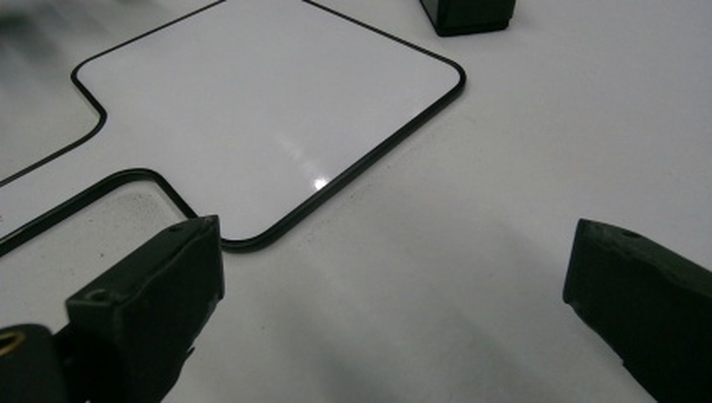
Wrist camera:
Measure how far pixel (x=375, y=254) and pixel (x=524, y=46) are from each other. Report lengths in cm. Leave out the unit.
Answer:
16.6
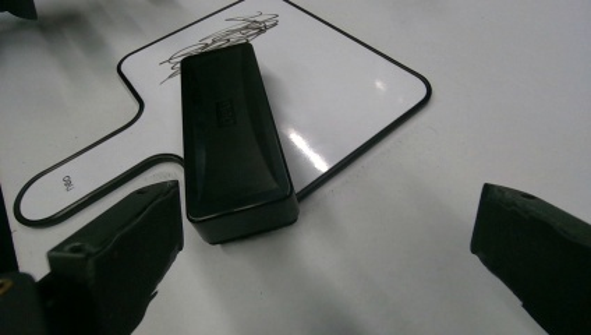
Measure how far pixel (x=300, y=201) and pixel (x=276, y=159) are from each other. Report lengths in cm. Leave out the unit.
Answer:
3.3
